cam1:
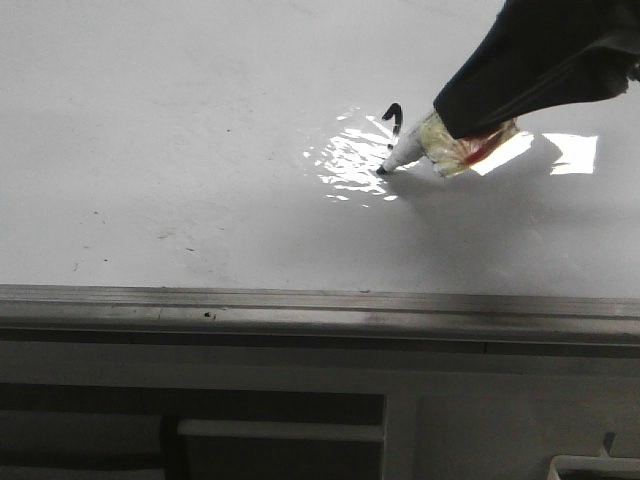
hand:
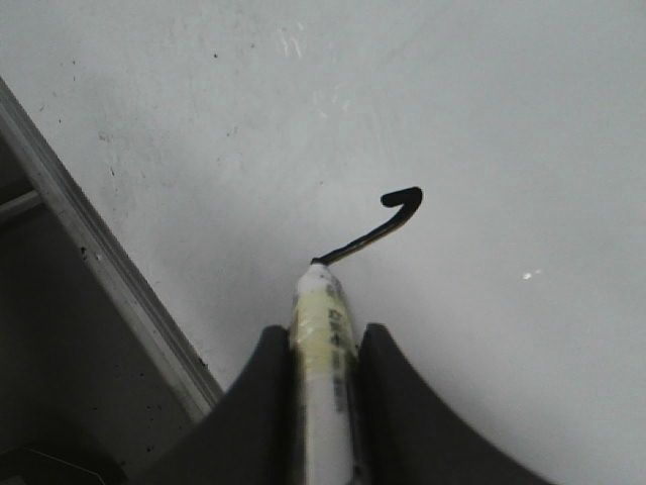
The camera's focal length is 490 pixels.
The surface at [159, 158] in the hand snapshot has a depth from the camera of 0.21m.
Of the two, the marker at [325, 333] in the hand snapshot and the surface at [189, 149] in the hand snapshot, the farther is the surface at [189, 149] in the hand snapshot.
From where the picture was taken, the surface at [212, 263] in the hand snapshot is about 0.20m away.
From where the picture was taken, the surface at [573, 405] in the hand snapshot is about 0.14m away.
